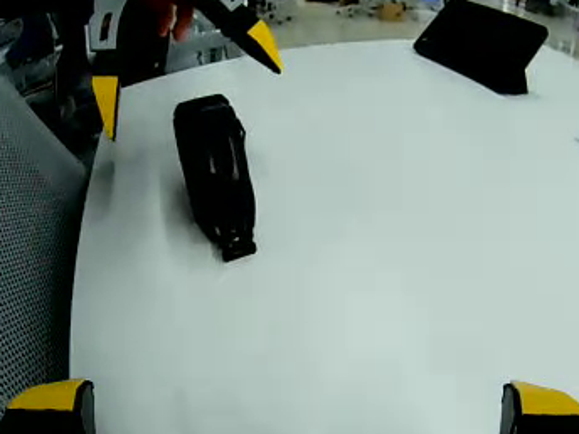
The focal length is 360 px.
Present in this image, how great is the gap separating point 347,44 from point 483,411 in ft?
2.090

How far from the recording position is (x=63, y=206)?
304mm

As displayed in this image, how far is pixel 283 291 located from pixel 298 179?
0.115 metres

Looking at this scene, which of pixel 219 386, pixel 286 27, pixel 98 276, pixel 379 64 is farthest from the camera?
pixel 286 27

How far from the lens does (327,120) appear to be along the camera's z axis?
14.83 inches

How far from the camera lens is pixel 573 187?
0.280 meters

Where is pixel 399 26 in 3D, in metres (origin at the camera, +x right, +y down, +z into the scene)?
(1.068, -1.861, 3.004)

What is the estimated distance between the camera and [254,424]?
6.08 inches

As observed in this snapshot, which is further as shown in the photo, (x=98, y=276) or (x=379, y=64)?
(x=379, y=64)

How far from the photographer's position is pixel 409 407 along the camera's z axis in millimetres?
155

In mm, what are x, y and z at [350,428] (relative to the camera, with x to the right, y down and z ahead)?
(29, 103, 151)

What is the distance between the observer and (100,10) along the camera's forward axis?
0.712 ft

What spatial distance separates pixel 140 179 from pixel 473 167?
0.315 meters

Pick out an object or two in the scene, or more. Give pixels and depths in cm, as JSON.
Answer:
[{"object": "tape measure", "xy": [214, 170], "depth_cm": 22.7}]

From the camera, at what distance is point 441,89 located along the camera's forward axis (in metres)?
0.446

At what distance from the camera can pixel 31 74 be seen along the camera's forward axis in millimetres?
936

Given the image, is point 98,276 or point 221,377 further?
point 98,276

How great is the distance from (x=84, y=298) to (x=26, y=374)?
0.233 ft
